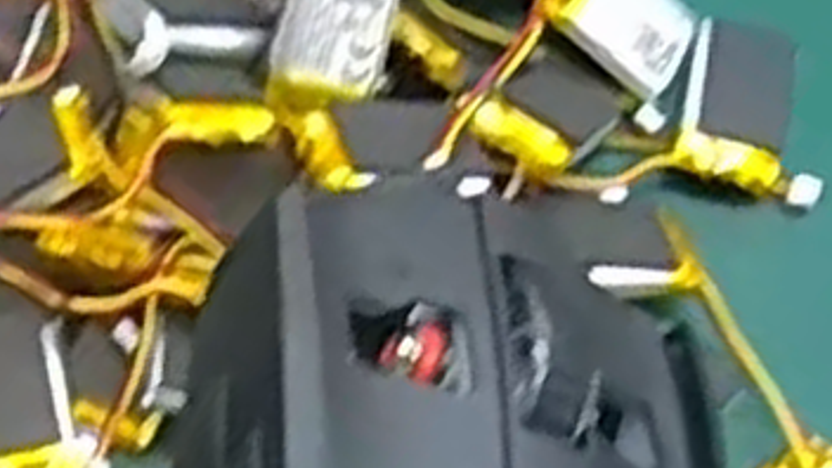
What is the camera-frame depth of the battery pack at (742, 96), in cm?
32.8
